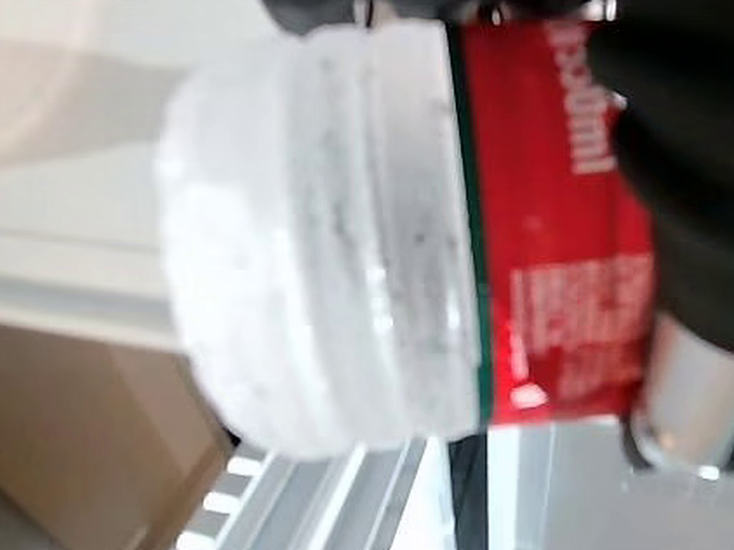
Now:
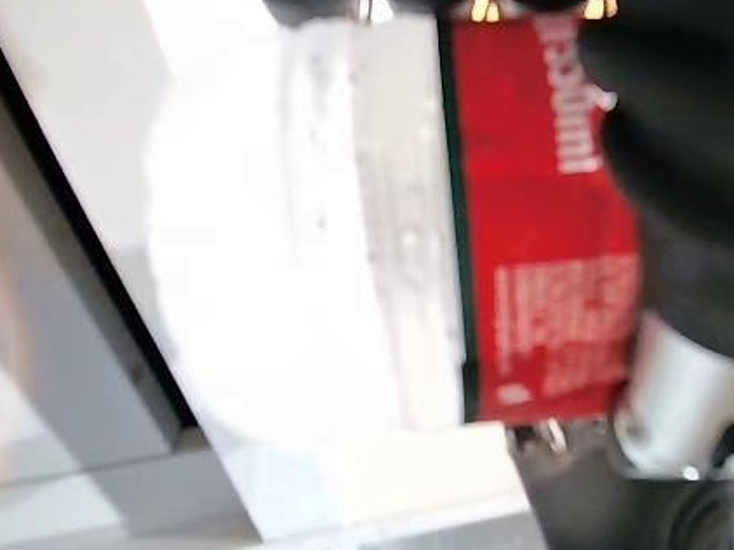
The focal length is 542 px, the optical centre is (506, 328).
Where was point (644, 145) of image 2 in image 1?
on the gripper
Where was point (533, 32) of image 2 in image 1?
moved
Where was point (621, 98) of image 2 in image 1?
on the gripper
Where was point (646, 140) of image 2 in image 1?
on the gripper
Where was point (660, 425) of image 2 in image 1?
on the gripper
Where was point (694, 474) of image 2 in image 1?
on the gripper
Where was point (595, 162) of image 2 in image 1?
moved
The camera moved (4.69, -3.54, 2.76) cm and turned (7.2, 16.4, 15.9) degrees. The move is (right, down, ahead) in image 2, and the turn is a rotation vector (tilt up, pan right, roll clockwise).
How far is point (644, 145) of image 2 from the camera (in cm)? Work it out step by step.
Same point in image 1: it moves with the camera, so can't triangulate
Depth ≈ 6.2 cm
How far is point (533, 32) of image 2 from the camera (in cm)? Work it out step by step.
Same point in image 1: it moved, so can't triangulate
Depth ≈ 7.3 cm
